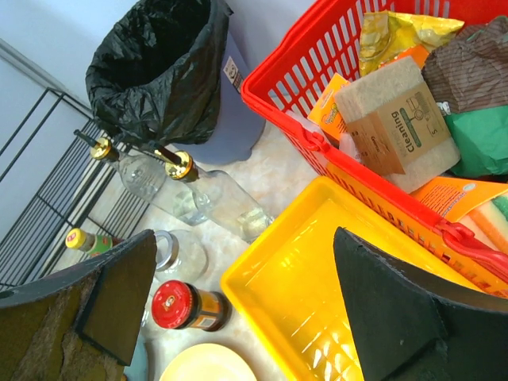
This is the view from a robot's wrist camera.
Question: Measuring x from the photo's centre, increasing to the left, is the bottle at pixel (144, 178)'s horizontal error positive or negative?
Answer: positive

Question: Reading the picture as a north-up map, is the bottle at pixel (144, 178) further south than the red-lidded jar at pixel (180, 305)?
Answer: no

